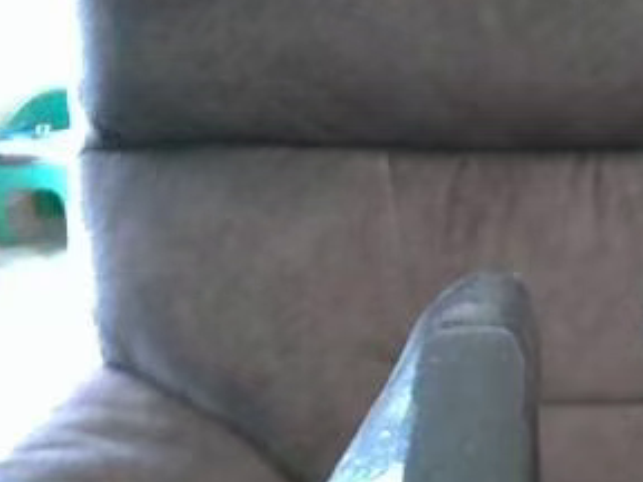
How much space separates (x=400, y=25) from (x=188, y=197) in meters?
0.211

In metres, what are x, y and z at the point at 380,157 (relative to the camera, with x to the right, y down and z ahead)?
(0.047, -0.064, 0.692)

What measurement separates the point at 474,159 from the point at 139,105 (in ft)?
0.867

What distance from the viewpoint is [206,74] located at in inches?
27.85

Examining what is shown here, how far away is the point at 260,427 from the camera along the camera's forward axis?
696 mm

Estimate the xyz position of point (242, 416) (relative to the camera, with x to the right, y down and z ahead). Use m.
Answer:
(-0.059, 0.135, 0.701)

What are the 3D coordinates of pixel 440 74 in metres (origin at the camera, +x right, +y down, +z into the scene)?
(0.088, -0.121, 0.655)

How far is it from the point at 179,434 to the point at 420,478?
65.6 centimetres

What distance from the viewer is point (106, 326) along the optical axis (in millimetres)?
763

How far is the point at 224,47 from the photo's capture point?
69.6cm

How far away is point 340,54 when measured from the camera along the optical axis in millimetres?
670

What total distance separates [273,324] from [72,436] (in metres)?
0.166

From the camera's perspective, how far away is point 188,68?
0.710m

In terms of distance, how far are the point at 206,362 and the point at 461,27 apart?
0.315 metres

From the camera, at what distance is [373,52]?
662mm

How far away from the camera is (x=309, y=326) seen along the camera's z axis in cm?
68.4

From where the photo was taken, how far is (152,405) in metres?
0.722
